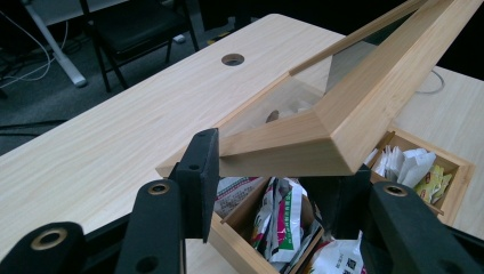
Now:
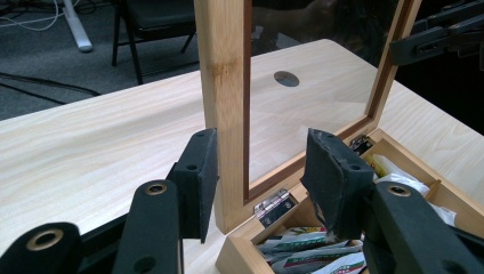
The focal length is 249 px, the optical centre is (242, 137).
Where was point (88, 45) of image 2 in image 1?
[82, 79]
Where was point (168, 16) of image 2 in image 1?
[139, 33]
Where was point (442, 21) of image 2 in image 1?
out of view
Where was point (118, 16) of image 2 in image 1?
[97, 47]
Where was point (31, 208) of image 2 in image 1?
[44, 201]
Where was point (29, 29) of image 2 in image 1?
[29, 80]
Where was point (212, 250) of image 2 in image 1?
hidden
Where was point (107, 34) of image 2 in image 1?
[96, 65]
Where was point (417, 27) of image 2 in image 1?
out of view
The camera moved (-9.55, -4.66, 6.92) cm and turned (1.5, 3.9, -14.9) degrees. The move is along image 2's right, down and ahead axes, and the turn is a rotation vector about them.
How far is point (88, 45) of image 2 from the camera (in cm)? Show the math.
Same point in image 1: (82, 79)
Lens distortion: small
Without the rotation = (82, 79) rotated by (-1.5, -3.9, 14.9) degrees = (79, 41)
Shift in x = 79 − 88 = -9 px, too small to triangulate
Estimated depth ≈ 138.1 cm
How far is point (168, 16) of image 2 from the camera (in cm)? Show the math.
Same point in image 1: (139, 33)
Lens distortion: small
Without the rotation = (139, 33) rotated by (-1.5, -3.9, 14.9) degrees = (150, 12)
Shift in x = 150 − 168 = -18 px
Pixels from centre = 150 − 242 = -92 px
Depth = (focal length × move right − pixels from centre × move ahead) / shift = (249 × (-9.55) − (-92) × 6.92) / (-18) = (-2377.95 − (-636.64)) / (-18) = -1741.31 / (-18) = 96.7 cm
